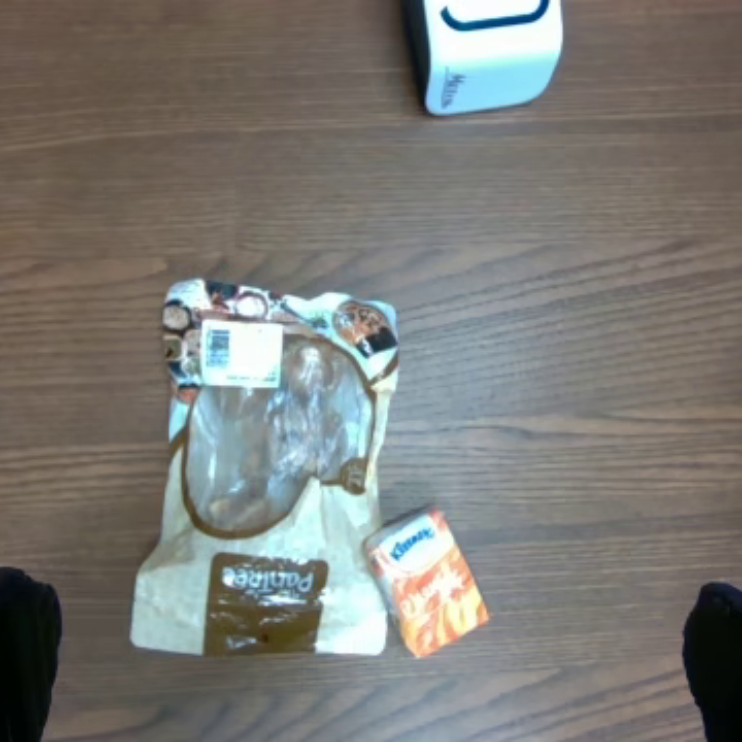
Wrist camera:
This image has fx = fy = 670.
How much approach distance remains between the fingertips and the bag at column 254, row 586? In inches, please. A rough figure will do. Roughly 9 inches
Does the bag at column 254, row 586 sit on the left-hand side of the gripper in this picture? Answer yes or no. Yes
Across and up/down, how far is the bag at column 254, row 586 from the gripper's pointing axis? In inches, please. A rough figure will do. Left by 3 inches, down by 8 inches
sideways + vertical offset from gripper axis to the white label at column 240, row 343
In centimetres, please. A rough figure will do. Left by 8 centimetres, down by 9 centimetres
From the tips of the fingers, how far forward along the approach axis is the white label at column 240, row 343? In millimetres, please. Roughly 305 millimetres
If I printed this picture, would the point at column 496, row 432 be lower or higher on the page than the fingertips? Higher
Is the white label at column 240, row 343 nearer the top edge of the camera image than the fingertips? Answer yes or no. Yes
